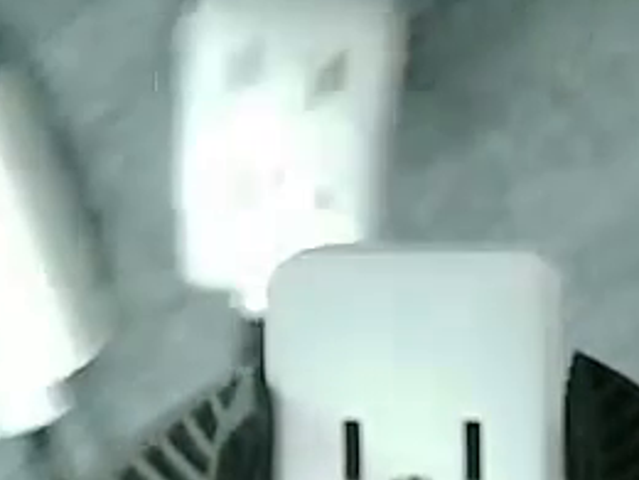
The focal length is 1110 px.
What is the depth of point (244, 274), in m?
0.18
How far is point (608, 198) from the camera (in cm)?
19.5
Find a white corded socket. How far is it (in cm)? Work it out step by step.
Position in the image: (288, 50)
Endpoints: (179, 127), (386, 155)
Apparent size = √((386 - 179)² + (155 - 127)²) = 209 px
True size ≈ 3.2 cm
Distance from the camera = focal length · true size / apparent size = 1110 · 3.2 / 209 = 17.0 cm
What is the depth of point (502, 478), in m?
0.12
